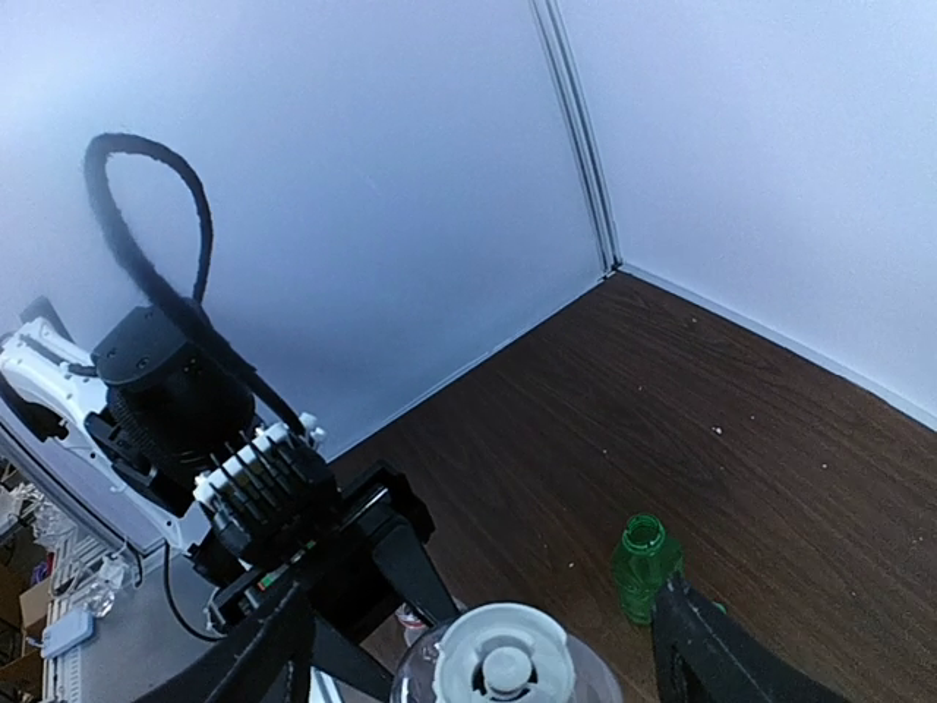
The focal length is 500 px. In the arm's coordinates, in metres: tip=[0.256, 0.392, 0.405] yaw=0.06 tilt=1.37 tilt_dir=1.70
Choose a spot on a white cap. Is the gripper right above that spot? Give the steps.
White cap: pixel (502, 652)
Going straight down, the gripper lands at: (489, 622)
Error right in the image ≈ 0.003 m
Error up in the image ≈ -0.007 m
Image right, in the arm's axes = (cos(yaw), sin(yaw)) = (cos(0.06), sin(0.06)) = (0.998, 0.060)
Image up, in the arm's axes = (-sin(yaw), cos(yaw)) = (-0.060, 0.998)
Move = error right × image right + error up × image up = 0.003 × (0.998, 0.060) + (-0.007) × (-0.060, 0.998) = (0.003, -0.007) m
Target = tip + move = (0.256, 0.392) + (0.003, -0.007) = (0.259, 0.385) m
Distance to move = √(0.003² + (-0.007)²) = 0.008 m
Lined up (within 0.02 m)? 0.008 < 0.02, so yes
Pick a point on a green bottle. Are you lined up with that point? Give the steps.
Green bottle: pixel (649, 555)
Going straight down, the gripper lands at: (489, 622)
Error right in the image ≈ 0.050 m
Error up in the image ≈ 0.134 m
Image right, in the arm's axes = (cos(yaw), sin(yaw)) = (cos(0.06), sin(0.06)) = (0.998, 0.060)
Image up, in the arm's axes = (-sin(yaw), cos(yaw)) = (-0.060, 0.998)
Move = error right × image right + error up × image up = 0.050 × (0.998, 0.060) + 0.134 × (-0.060, 0.998) = (0.042, 0.137) m
Target = tip + move = (0.256, 0.392) + (0.042, 0.137) = (0.298, 0.529) m
Distance to move = √(0.042² + 0.137²) = 0.143 m
Lined up (within 0.02 m)? 0.143 ≥ 0.02, so no
